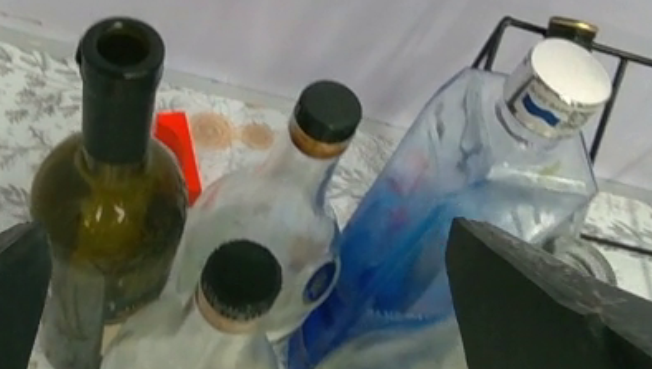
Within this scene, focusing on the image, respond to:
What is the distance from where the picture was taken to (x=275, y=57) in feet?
2.00

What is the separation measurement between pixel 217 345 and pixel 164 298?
0.257 ft

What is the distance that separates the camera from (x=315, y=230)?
367 millimetres

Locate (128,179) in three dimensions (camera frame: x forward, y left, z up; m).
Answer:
(0.297, 0.085, 0.002)

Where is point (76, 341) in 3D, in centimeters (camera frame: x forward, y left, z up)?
(38.7, 13.8, -8.7)

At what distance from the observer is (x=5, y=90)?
555 millimetres

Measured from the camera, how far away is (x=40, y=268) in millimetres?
140

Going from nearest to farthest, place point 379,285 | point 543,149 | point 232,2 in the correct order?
point 543,149, point 379,285, point 232,2

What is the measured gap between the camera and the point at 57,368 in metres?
0.45

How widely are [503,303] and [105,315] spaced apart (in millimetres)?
275

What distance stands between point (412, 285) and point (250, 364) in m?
0.10

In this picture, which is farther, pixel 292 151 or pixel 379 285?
pixel 379 285

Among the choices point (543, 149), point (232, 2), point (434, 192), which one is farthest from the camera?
point (232, 2)

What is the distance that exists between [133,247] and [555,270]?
0.23 metres

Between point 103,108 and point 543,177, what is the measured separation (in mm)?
174

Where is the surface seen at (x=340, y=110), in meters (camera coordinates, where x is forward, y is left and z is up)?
(0.306, -0.005, 0.032)

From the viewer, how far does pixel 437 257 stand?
0.34 metres

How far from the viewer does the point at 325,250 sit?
0.38 metres

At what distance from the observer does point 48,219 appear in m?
0.31

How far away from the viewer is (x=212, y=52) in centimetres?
60.9

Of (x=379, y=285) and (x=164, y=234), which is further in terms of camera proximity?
(x=379, y=285)

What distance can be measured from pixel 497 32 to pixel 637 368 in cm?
39.2

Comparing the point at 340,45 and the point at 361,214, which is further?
the point at 340,45
